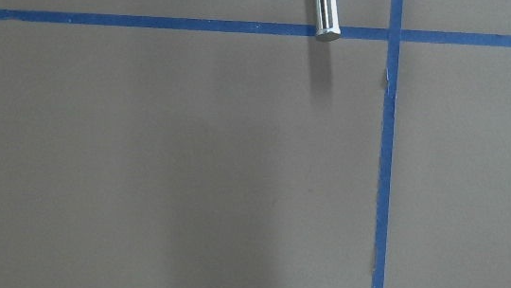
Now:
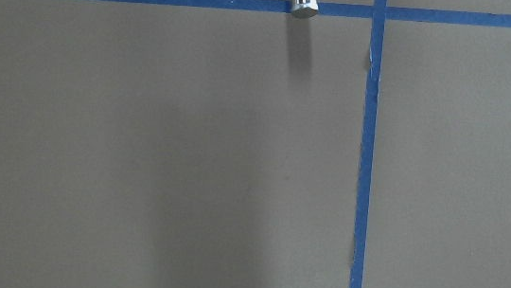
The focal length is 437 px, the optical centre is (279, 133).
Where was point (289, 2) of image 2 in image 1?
[311, 26]
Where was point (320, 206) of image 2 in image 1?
[342, 216]
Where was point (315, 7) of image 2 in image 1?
[338, 31]
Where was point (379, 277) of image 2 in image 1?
[400, 284]
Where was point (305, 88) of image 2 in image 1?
[326, 106]
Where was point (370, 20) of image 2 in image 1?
[386, 42]
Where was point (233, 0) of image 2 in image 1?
[258, 25]
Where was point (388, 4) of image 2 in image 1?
[403, 27]
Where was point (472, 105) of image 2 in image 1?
[484, 120]
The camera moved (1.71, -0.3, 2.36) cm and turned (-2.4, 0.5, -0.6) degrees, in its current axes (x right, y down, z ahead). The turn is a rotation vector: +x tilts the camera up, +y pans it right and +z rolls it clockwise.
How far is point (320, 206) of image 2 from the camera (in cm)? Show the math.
Same point in image 1: (342, 216)
Lens distortion: small
With the camera's turn undone = (342, 216) rotated by (2.4, -0.5, 0.6) degrees = (337, 198)
Parallax in x = 337 - 320 = 17 px
Pixels from centre = 337 - 279 = 58 px
Depth = (focal length * move right - pixels from centre * move ahead) / parallax = (437 * 1.71 - 58 * 2.36) / 17 = (747.27 - 136.88) / 17 = 610.39 / 17 = 35.9 cm
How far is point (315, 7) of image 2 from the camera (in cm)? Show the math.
Same point in image 1: (338, 31)
Lens distortion: small
With the camera's turn undone = (338, 31) rotated by (2.4, -0.5, 0.6) degrees = (336, 12)
Parallax in x = 336 - 315 = 21 px
Pixels from centre = 336 - 279 = 57 px
Depth = (focal length * move right - pixels from centre * move ahead) / parallax = (437 * 1.71 - 57 * 2.36) / 21 = (747.27 - 134.52) / 21 = 612.75 / 21 = 29.2 cm
